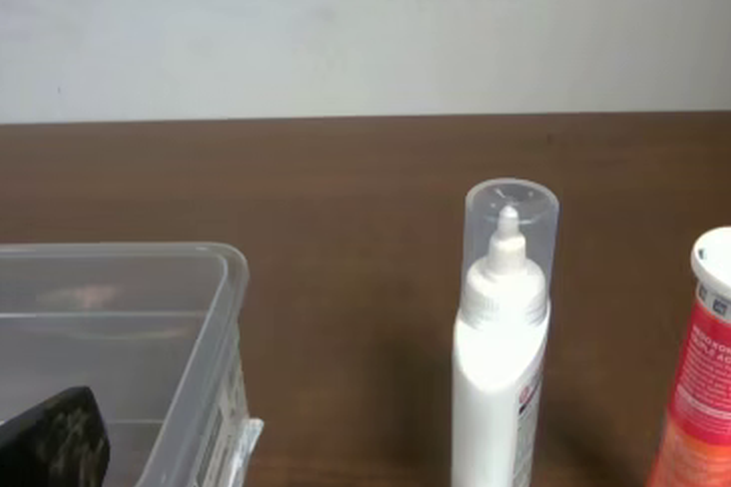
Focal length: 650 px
Question: Along the gripper's axis, how far is the white bottle ahead of the jaws in cm? Return JSON.
Answer: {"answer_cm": 10.6}

Question: In image terms, is the white bottle left of the end effector? Return JSON.
Answer: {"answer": false}

